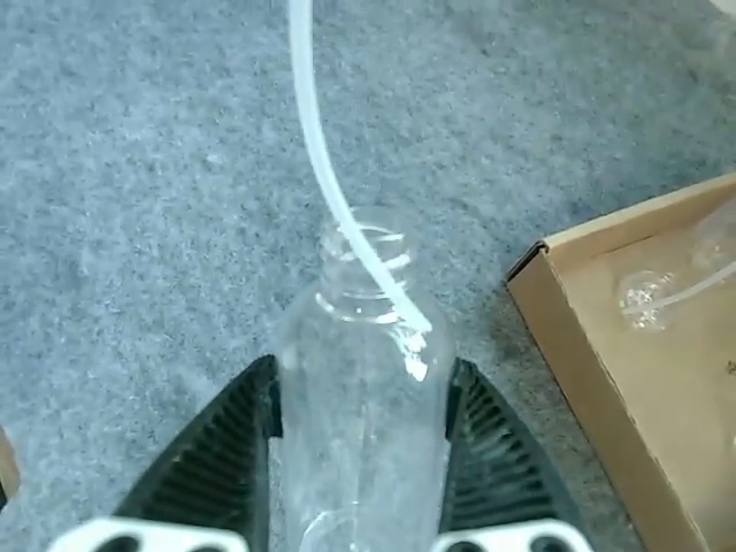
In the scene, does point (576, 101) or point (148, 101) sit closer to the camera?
point (148, 101)

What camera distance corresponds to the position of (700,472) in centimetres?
23.1

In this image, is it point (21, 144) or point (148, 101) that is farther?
point (148, 101)

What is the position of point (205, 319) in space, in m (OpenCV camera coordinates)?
(-0.075, 0.018, 0.220)

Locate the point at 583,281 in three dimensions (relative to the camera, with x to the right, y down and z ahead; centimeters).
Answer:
(10.1, 0.2, 26.1)

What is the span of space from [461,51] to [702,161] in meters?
0.159

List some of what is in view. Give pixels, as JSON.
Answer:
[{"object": "clear bottle", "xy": [361, 381]}]

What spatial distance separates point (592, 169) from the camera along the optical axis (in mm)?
295

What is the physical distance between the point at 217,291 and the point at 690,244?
0.248 metres

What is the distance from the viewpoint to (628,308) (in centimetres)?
25.9

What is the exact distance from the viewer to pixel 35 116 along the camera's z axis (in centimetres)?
24.6

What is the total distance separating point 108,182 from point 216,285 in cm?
7.2

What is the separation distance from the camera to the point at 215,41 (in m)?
0.284

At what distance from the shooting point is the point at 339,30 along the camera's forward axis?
30.4cm

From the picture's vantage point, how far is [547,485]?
8.2cm

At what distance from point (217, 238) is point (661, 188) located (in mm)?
246

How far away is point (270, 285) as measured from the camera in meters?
0.232

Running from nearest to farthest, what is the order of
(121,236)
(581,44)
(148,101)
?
(121,236)
(148,101)
(581,44)
